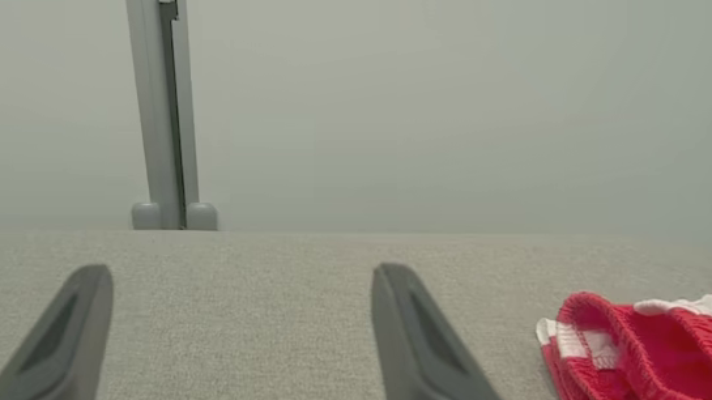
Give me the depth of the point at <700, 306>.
33.8 cm
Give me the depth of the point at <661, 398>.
28.8 cm
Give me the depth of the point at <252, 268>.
44.1 cm
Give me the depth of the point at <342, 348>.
36.3 cm
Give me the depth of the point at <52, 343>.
8.0 cm
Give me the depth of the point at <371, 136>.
79.5 cm
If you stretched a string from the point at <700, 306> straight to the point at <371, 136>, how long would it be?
49.6 cm
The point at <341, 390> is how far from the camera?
33.1 cm
